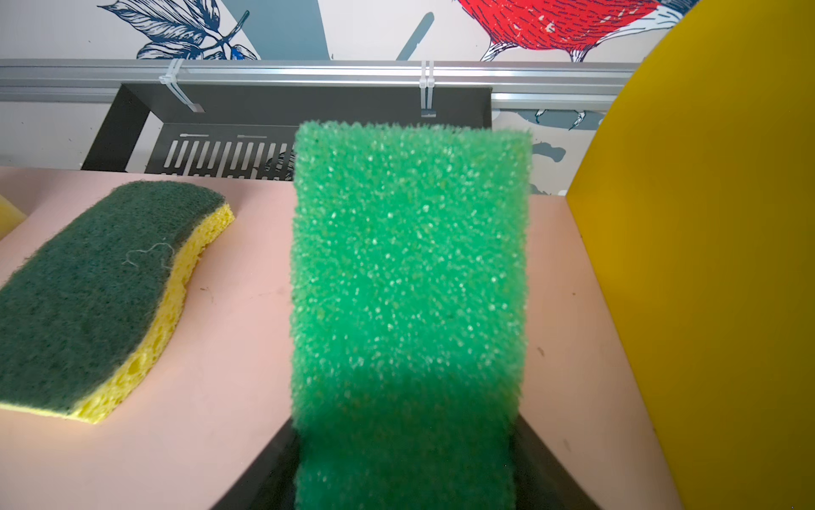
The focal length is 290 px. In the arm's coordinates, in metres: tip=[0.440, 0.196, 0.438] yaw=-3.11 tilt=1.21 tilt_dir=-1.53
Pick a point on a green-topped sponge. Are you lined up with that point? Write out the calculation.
Green-topped sponge: pixel (408, 261)
Spot straight below the gripper: (407, 431)
Offset right in the picture ≈ 0.000 m
Offset up in the picture ≈ 0.020 m
Picture right, in the arm's axes = (cos(yaw), sin(yaw)) = (cos(-3.11), sin(-3.11)) = (-1.000, -0.032)
Picture up, in the arm's axes = (-sin(yaw), cos(yaw)) = (0.032, -1.000)
Move = offset right × picture right + offset up × picture up = 0.000 × (-1.000, -0.032) + 0.020 × (0.032, -1.000) = (0.001, -0.020) m
Goal = tip + move = (0.440, 0.196) + (0.001, -0.020) = (0.441, 0.176) m
Distance to move = √(0.001² + (-0.020)²) = 0.02002 m
Lined up (within 0.02 m)? 0.02002 ≥ 0.02, so no
